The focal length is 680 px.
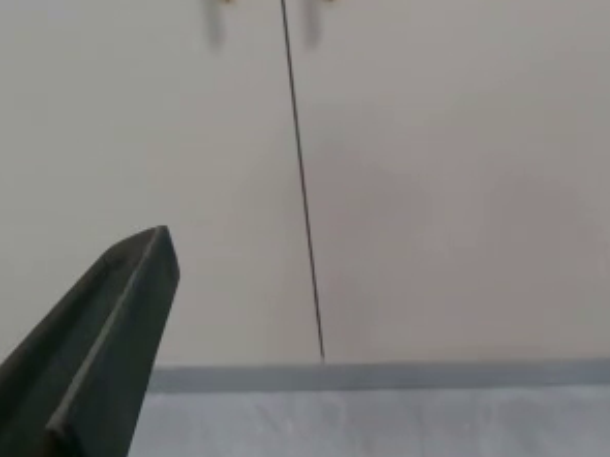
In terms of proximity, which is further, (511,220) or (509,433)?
(509,433)

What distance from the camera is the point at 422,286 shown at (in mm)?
766

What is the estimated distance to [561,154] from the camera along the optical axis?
0.647m

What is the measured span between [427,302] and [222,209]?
261 mm

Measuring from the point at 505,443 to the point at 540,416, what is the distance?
6.9cm

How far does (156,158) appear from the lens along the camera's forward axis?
2.237 feet

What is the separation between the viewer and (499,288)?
758 millimetres

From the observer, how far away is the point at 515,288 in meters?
0.756

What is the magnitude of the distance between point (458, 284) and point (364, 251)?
0.390ft

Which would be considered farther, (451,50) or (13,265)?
(13,265)

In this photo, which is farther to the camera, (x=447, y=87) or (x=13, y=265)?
(x=13, y=265)

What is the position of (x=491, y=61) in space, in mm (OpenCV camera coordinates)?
(168, -151, 597)

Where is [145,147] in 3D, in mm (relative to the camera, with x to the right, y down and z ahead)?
(-153, -77, 676)

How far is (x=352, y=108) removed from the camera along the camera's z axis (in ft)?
2.085

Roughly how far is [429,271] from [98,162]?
367 millimetres

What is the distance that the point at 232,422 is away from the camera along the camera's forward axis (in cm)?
92.6

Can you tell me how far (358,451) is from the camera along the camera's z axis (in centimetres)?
86.5

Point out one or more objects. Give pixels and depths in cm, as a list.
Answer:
- pale cabinet doors (503,102): 62.1 cm
